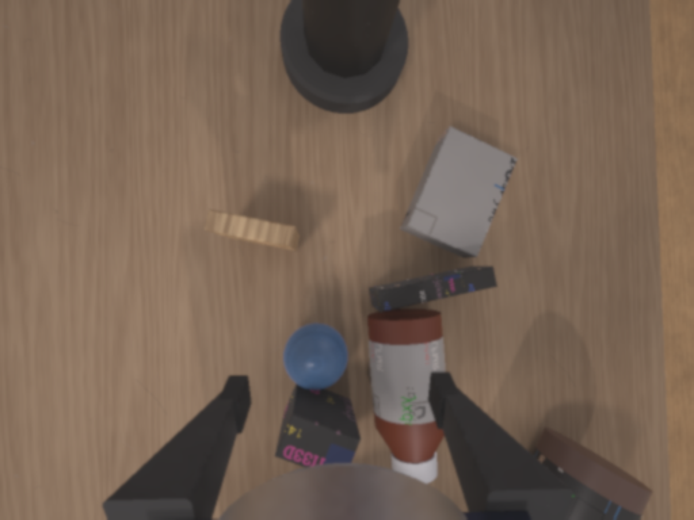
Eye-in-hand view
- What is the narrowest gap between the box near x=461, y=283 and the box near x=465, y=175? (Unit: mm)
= 7
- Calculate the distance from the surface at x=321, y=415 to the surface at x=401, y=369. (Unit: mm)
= 55
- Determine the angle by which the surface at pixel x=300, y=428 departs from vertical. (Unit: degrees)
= 90
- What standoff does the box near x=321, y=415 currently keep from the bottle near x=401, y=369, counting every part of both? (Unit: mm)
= 13
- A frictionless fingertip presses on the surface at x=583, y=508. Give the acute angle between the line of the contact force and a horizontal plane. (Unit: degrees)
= 55
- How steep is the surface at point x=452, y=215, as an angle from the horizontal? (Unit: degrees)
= 0
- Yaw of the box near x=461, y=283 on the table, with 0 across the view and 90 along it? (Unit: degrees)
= 11
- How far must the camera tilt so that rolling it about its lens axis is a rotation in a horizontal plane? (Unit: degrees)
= 5
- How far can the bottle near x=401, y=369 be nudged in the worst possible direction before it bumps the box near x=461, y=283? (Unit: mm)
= 4
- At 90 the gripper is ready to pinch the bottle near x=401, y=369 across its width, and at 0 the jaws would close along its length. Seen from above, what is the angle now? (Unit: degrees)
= 87
